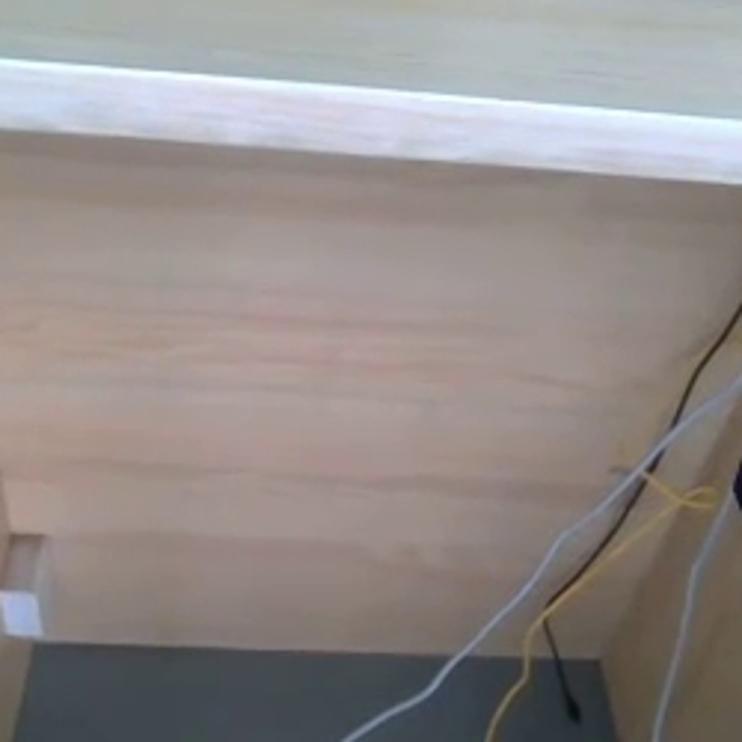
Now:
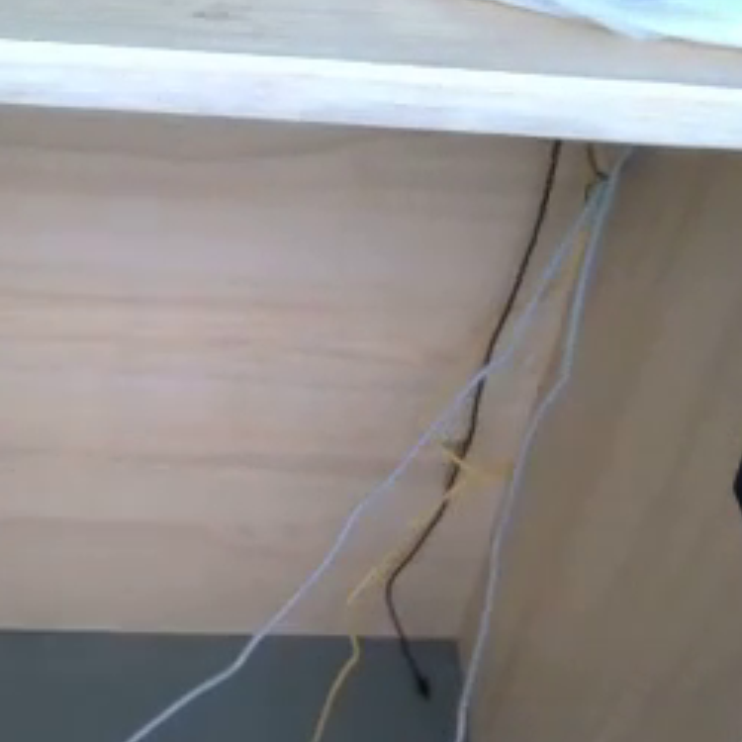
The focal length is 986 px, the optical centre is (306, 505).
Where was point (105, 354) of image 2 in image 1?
[308, 377]
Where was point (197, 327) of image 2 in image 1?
[406, 351]
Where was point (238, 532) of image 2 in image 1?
[406, 553]
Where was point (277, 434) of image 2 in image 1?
[464, 457]
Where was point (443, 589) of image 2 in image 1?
[600, 610]
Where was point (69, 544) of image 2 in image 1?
[233, 564]
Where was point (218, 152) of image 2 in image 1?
[462, 178]
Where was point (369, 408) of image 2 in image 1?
[562, 432]
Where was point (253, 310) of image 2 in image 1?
[466, 334]
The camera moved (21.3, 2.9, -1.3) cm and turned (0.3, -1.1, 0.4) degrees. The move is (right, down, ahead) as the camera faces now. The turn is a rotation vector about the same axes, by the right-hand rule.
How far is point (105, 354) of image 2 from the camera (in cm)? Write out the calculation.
In image 1: (308, 377)
Lens distortion: small
Without the rotation = (308, 377) rotated by (-0.3, 1.1, -0.4) degrees = (326, 382)
Shift in x = 326 - 105 = 221 px
Pixels from centre = 326 - 306 = 20 px
Depth = (focal length * move right - pixels from centre * move ahead) / shift = (986 * 21.3 - 20 * (-1.3)) / 221 = (21001.8 - (-26)) / 221 = 21027.8 / 221 = 95.1 cm
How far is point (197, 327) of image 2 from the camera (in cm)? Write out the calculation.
In image 1: (406, 351)
Lens distortion: small
Without the rotation = (406, 351) rotated by (-0.3, 1.1, -0.4) degrees = (424, 355)
Shift in x = 424 - 197 = 227 px
Pixels from centre = 424 - 306 = 118 px
Depth = (focal length * move right - pixels from centre * move ahead) / shift = (986 * 21.3 - 118 * (-1.3)) / 227 = (21001.8 - (-153.4)) / 227 = 21155.2 / 227 = 93.2 cm
